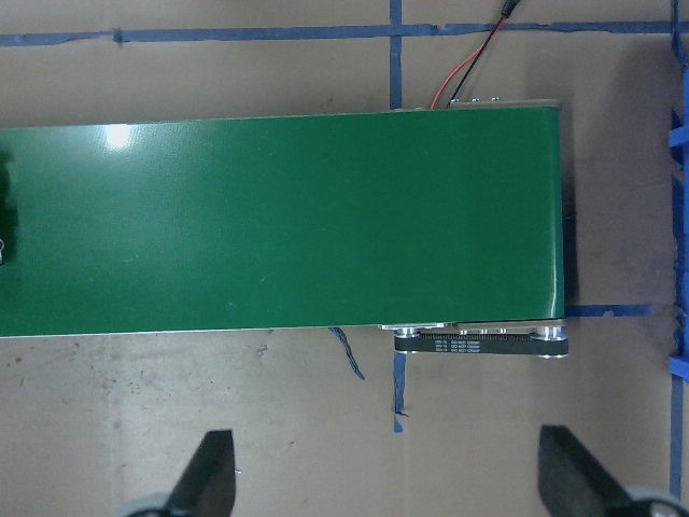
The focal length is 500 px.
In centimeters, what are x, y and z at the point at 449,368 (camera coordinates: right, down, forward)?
(8.8, 9.5, 42.9)

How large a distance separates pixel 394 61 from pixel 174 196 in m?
0.213

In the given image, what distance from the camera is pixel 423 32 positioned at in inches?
16.57

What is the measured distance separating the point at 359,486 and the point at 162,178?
301 mm

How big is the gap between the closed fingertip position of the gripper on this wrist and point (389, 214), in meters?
0.216

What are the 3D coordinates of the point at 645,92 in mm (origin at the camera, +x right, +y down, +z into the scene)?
(252, -141, 421)

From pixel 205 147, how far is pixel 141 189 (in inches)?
2.15

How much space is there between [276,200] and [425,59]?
18.4 centimetres

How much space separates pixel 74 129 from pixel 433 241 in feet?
0.878

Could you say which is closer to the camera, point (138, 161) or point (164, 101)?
point (138, 161)

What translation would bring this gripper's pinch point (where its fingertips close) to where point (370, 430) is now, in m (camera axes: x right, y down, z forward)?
(0.009, 0.090, 0.271)

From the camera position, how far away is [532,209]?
0.355 meters

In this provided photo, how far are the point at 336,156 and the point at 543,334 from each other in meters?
0.195

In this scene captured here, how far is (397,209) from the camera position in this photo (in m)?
0.356

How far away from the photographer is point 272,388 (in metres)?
0.432

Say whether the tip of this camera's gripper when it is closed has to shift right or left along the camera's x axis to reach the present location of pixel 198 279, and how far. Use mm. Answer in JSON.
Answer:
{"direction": "left", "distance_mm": 117}

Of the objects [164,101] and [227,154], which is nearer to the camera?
[227,154]

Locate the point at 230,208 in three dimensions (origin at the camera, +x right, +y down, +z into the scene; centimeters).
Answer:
(-8.3, -3.6, 35.7)

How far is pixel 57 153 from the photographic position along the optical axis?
35.7 centimetres

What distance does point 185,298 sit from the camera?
35.7 cm

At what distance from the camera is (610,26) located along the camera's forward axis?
420mm

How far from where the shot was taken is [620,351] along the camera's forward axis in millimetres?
427

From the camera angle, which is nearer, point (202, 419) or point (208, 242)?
point (208, 242)

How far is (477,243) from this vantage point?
356 millimetres

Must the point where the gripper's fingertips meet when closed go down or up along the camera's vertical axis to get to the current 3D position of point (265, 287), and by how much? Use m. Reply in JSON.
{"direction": "up", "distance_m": 0.037}
